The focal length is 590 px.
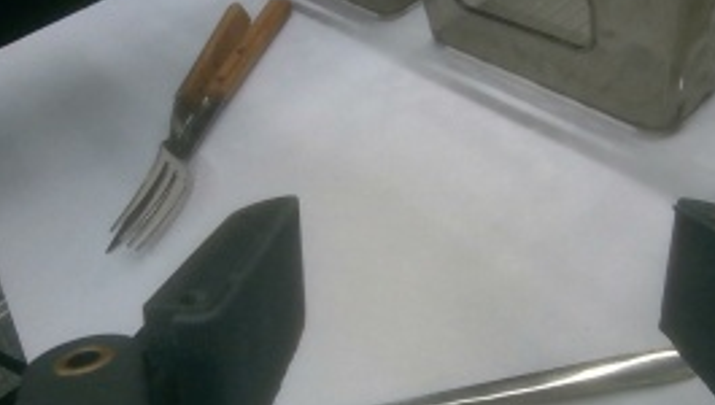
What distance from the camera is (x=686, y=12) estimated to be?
18.7 cm

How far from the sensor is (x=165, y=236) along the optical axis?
0.279 metres

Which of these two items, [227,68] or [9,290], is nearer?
[9,290]

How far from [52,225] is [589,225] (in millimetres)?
256

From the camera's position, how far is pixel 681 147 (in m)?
0.221

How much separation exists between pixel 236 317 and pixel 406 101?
0.773 feet

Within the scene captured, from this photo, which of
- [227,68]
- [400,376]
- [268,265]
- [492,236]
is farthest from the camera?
[227,68]

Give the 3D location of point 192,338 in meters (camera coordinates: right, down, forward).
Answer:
(-0.018, 0.015, 0.068)

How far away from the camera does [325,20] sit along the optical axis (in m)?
0.379

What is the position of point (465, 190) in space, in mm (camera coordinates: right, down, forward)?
(45, -5, 242)

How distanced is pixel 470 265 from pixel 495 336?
0.031 m

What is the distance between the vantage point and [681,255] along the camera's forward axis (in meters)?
0.089

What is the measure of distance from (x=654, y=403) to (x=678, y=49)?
0.123 m

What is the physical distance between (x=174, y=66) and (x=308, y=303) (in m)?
0.231

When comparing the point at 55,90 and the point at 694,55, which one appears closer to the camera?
the point at 694,55

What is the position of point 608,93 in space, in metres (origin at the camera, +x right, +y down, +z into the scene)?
(0.104, -0.045, 0.232)

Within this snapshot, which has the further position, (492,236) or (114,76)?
(114,76)

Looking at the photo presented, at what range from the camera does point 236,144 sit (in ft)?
1.026

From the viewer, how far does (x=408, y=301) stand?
213mm

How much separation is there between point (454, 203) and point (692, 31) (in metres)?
0.109

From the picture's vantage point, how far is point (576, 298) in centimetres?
19.2

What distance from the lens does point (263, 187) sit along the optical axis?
0.926 feet

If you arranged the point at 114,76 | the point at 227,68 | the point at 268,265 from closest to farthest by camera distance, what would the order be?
the point at 268,265 → the point at 227,68 → the point at 114,76
